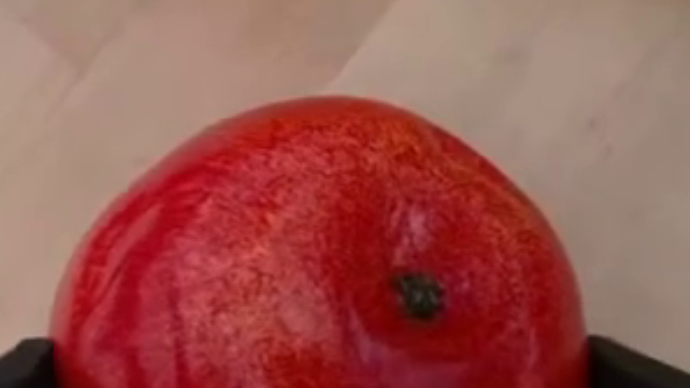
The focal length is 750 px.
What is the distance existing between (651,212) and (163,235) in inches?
3.99

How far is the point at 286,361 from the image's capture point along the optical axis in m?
0.084

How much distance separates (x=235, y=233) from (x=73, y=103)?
0.092 meters

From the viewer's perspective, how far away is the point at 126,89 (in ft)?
0.533

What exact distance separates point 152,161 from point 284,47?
0.037 meters

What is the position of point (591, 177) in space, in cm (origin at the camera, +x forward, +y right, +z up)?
(15.4, 4.7, 0.3)

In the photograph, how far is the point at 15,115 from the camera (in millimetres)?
164

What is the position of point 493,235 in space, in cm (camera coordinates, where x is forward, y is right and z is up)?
(9.6, 1.8, -0.5)

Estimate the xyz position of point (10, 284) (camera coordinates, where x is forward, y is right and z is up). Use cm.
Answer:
(16.1, -7.5, -2.0)

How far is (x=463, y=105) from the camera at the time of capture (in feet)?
0.516

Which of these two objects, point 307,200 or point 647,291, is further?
point 647,291

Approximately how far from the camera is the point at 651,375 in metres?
0.093

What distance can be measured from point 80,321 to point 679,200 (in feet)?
0.378

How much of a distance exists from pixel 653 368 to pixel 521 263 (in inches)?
0.80

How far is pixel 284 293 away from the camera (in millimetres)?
86

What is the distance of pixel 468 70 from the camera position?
0.517 ft

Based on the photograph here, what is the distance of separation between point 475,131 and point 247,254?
81 millimetres

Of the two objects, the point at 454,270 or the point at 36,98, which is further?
the point at 36,98

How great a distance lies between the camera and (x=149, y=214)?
0.305 feet

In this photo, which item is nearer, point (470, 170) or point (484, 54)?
point (470, 170)

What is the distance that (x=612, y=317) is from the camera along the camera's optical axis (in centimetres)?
15.1
